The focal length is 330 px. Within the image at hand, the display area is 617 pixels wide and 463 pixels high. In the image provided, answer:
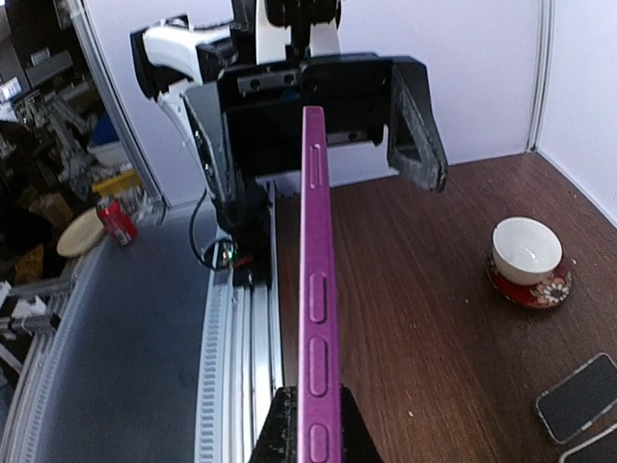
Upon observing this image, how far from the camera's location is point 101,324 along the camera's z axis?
529 millimetres

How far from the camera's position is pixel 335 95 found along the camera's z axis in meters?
0.180

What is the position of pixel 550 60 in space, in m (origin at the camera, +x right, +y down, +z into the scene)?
(0.596, -0.424, 0.592)

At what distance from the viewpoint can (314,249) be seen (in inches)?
2.76

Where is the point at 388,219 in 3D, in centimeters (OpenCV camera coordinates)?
(14.4, -2.0, 62.3)

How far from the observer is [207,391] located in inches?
16.26

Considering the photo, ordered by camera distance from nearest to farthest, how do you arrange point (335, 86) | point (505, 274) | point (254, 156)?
point (335, 86)
point (254, 156)
point (505, 274)

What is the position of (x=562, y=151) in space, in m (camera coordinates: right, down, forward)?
(0.637, -0.198, 0.652)

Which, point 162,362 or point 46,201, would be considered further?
point 46,201

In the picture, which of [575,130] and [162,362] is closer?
[162,362]

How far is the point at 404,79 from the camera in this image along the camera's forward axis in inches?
6.13

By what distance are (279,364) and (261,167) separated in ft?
1.074

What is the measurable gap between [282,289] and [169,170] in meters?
0.418

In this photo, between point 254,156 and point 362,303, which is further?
point 362,303

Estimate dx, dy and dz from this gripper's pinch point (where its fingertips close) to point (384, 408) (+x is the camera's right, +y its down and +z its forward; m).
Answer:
(0.087, 0.170, 0.271)

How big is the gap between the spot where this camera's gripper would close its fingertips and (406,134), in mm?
153

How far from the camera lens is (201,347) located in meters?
0.470

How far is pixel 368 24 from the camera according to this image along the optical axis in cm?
55.7

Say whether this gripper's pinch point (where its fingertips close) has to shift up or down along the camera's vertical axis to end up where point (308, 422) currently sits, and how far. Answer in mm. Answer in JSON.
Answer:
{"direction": "up", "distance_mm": 23}

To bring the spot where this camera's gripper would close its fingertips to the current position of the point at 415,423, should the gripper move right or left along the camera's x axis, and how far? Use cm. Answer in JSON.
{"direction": "right", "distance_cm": 12.3}

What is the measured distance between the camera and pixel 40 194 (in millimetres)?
2671

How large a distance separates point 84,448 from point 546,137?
1206mm

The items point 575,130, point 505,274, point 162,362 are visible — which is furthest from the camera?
point 575,130

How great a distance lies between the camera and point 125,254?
680 mm

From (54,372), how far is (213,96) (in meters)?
0.640

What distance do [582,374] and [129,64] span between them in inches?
37.45

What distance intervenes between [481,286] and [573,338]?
0.175m
